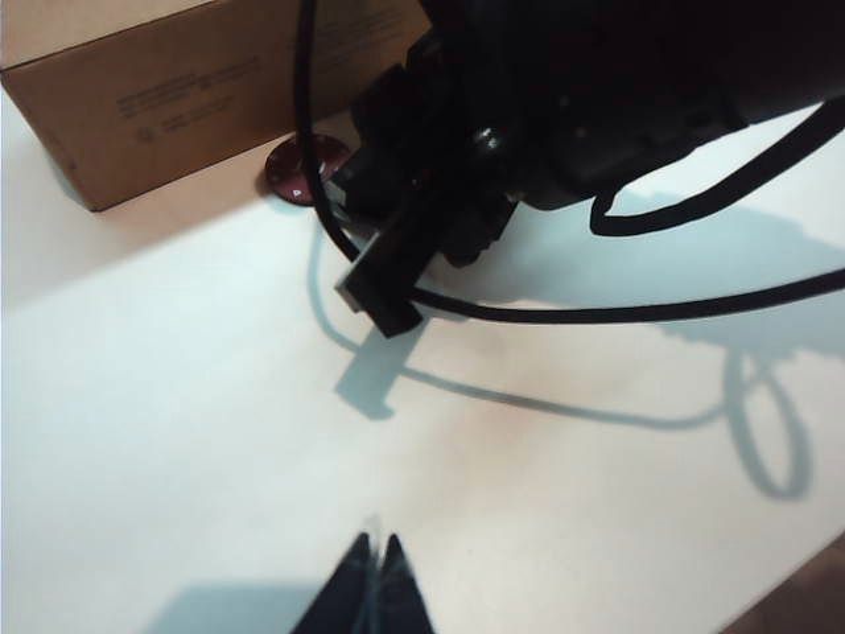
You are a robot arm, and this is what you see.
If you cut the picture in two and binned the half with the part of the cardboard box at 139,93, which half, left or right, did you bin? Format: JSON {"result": "left"}
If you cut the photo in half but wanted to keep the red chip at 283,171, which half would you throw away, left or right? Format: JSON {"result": "right"}
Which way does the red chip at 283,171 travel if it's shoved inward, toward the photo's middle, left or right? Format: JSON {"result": "right"}
